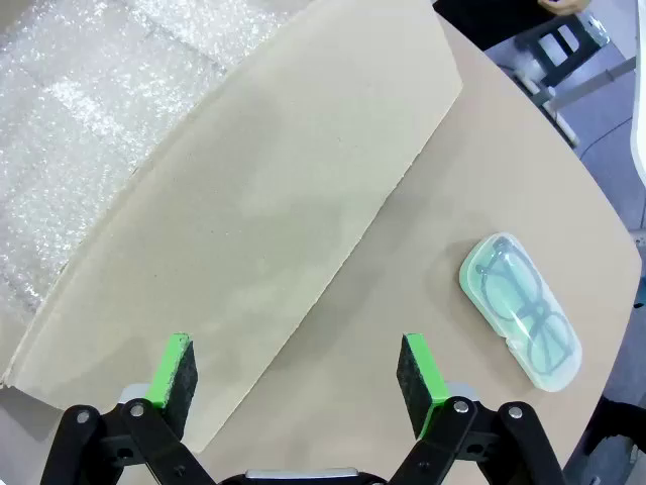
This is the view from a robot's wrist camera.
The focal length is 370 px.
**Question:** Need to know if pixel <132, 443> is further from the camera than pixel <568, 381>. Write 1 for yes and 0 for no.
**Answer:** 0

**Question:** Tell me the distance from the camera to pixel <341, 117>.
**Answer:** 19 cm.

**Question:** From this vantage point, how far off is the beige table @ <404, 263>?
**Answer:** 27 cm.

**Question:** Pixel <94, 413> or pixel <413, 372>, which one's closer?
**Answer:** Pixel <94, 413>.

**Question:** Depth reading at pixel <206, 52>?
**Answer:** 23 cm.

